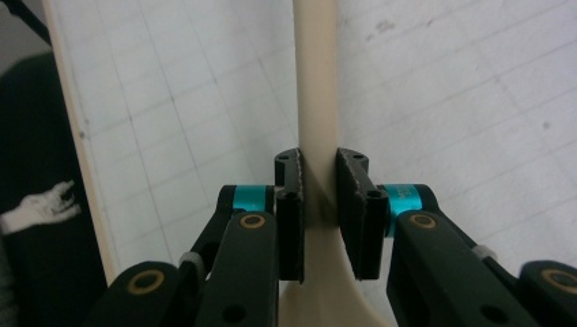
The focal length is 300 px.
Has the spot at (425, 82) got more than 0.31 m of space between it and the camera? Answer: No
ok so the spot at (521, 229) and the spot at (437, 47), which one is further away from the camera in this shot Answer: spot at (437, 47)
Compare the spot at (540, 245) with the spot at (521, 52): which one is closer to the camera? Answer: spot at (540, 245)
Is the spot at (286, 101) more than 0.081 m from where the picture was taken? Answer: Yes
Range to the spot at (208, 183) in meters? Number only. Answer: 0.135
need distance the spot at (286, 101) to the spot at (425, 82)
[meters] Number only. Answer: 0.065
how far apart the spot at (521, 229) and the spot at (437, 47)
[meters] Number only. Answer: 0.087
